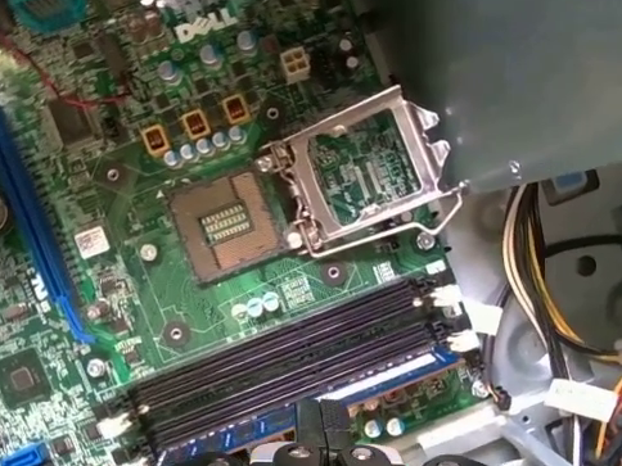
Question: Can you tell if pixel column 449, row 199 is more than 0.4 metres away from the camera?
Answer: nope

